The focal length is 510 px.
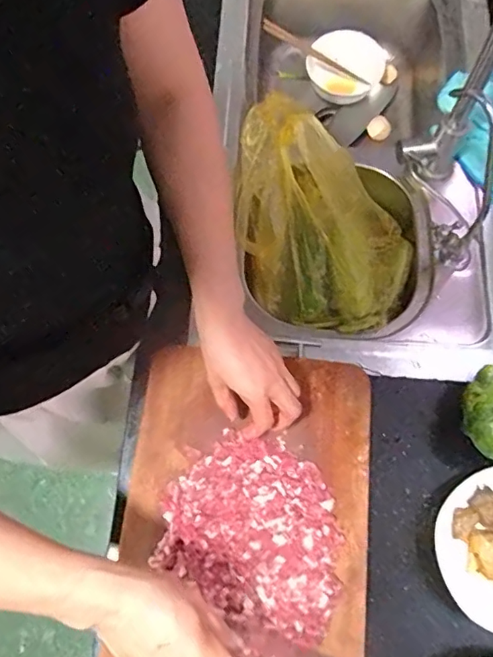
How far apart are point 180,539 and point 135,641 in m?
0.14

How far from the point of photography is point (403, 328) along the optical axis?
26.60 inches

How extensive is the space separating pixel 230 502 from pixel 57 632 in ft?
3.06

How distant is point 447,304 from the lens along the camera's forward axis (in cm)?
68.1

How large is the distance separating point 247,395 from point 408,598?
0.29 meters

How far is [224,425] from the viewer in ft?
1.95

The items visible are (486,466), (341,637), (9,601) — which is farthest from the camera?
(486,466)

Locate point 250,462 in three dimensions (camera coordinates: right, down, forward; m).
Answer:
(0.004, 0.150, 0.574)

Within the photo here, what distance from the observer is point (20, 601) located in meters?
0.38

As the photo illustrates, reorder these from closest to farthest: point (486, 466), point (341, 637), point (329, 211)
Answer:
point (341, 637), point (486, 466), point (329, 211)

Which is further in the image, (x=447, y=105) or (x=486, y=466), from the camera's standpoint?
(x=447, y=105)

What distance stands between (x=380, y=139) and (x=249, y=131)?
357mm

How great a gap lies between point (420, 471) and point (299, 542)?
0.17 m

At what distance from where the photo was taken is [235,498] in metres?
0.56

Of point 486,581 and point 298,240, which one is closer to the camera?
point 486,581

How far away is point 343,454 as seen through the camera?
0.58 m

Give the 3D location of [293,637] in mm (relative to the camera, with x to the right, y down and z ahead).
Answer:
(46, 307, 513)

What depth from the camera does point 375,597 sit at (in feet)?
1.87

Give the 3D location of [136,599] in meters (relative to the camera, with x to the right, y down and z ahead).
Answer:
(-0.087, 0.213, 0.401)

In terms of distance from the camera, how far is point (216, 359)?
1.673 ft

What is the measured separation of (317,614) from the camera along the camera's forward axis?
52.5 cm

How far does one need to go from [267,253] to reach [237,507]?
337 millimetres

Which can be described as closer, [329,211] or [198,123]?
[198,123]
